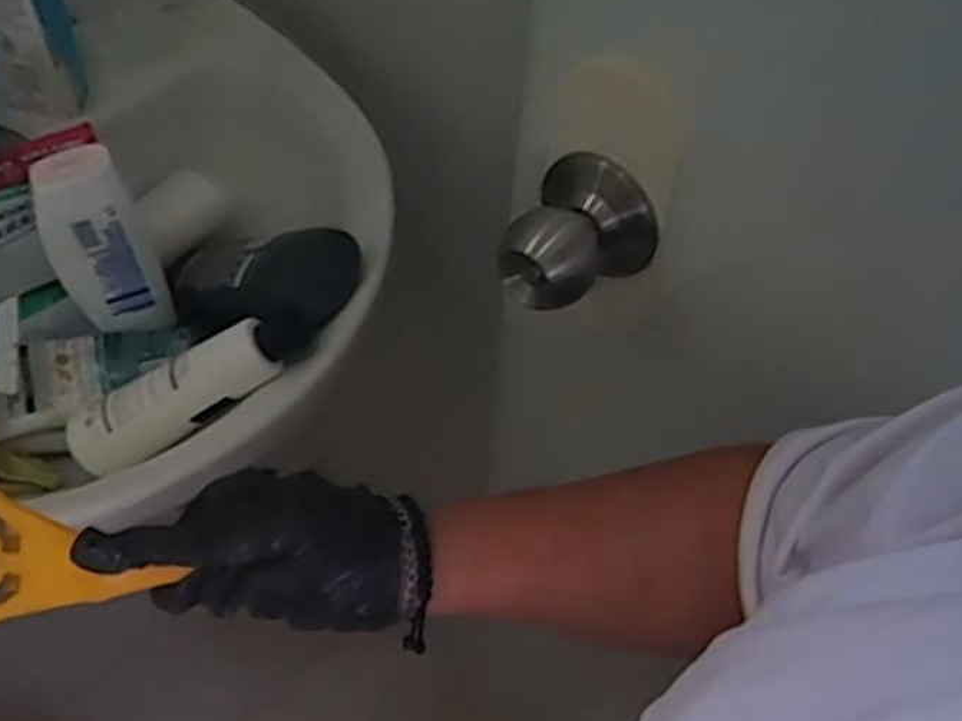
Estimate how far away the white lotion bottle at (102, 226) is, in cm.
62.6
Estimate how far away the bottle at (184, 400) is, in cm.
59.4
